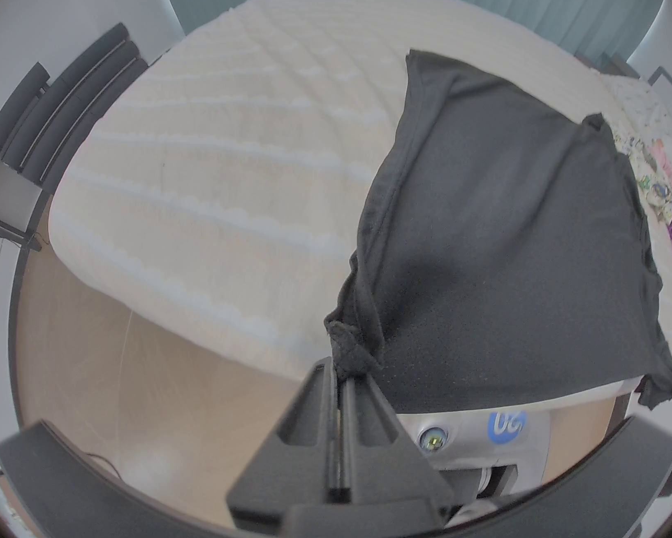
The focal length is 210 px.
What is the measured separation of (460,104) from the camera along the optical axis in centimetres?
18.4

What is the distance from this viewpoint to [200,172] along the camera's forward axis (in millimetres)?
181

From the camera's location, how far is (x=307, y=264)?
0.161 meters

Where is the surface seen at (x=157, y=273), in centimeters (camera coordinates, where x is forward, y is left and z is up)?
(16.1, 16.3, -0.7)

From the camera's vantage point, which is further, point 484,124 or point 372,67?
point 372,67

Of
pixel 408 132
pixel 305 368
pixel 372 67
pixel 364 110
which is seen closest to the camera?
pixel 305 368

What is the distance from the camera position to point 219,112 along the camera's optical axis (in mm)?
202

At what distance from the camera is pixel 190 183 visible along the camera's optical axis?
0.586 ft

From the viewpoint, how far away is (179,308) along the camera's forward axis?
0.523 ft

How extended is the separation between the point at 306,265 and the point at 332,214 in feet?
0.154

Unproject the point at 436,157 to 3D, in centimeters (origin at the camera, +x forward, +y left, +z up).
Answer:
(16.8, -9.2, 10.1)

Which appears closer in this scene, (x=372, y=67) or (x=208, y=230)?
(x=208, y=230)

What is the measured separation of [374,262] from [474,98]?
25.6cm

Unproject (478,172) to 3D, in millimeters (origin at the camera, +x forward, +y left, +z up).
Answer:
(163, -133, 88)

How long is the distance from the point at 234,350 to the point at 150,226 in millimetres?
150

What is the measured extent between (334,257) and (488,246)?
0.127 meters

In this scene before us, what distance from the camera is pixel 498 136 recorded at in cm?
17.4

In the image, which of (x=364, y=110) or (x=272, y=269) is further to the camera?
(x=364, y=110)

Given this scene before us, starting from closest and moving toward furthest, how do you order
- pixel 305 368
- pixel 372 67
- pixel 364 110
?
pixel 305 368, pixel 364 110, pixel 372 67

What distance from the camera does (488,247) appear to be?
15.2 centimetres

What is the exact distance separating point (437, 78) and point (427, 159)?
14.3cm

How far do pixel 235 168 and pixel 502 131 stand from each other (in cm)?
29.9

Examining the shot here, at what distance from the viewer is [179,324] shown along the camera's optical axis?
0.163m
